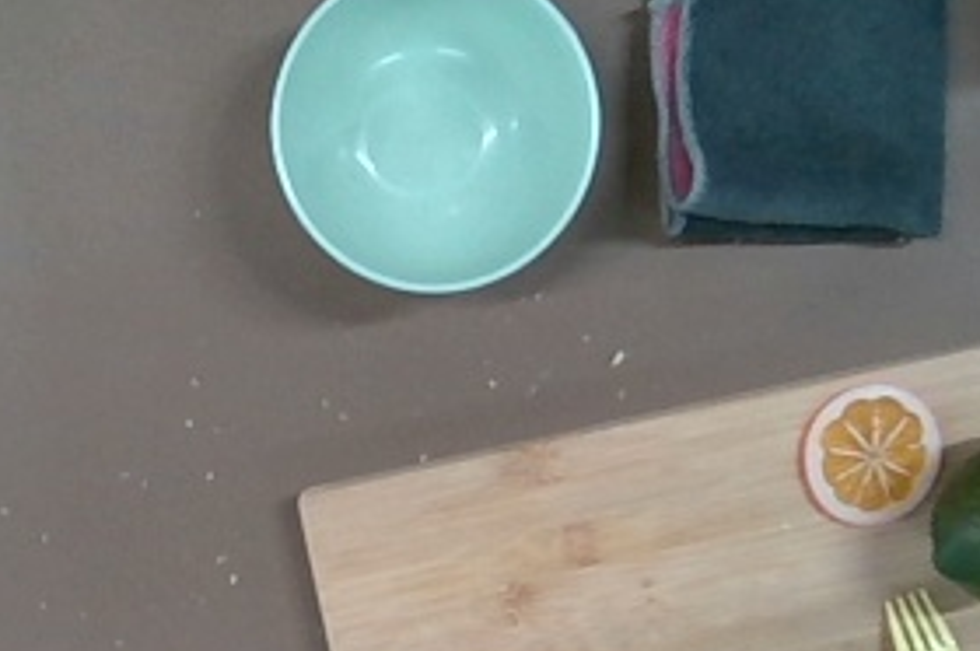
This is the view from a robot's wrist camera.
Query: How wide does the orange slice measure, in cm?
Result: 5.6 centimetres
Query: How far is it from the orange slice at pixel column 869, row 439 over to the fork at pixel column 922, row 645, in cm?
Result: 8.9 centimetres
